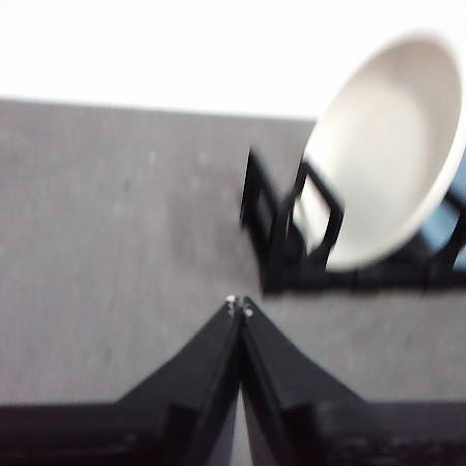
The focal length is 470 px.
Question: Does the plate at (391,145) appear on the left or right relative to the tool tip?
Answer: right

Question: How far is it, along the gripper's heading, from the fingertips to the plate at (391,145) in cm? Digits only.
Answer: 29.5

